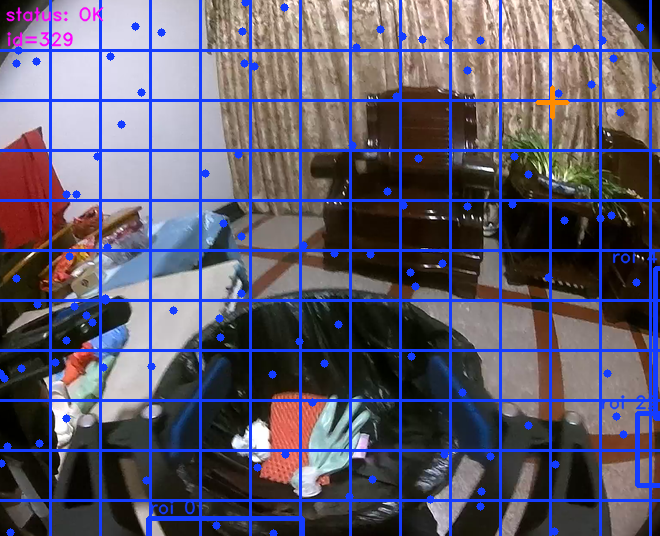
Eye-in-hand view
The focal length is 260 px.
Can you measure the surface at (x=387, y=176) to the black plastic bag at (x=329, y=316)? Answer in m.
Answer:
1.41 m
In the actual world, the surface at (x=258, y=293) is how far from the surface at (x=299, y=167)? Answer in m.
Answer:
1.30 m
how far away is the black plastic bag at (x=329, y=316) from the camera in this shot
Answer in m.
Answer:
0.38 m
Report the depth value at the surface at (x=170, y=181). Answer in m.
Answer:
1.91 m
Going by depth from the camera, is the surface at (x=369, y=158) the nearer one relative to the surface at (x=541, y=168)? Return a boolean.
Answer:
False
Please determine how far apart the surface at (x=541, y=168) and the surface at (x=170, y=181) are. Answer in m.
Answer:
2.66 m
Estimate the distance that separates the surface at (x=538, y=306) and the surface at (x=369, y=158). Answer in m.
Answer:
1.28 m
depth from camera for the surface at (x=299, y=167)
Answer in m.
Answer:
2.15 m
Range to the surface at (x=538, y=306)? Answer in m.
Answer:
0.94 m
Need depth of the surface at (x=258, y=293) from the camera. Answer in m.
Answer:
1.34 m
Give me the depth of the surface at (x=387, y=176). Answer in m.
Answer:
1.58 m
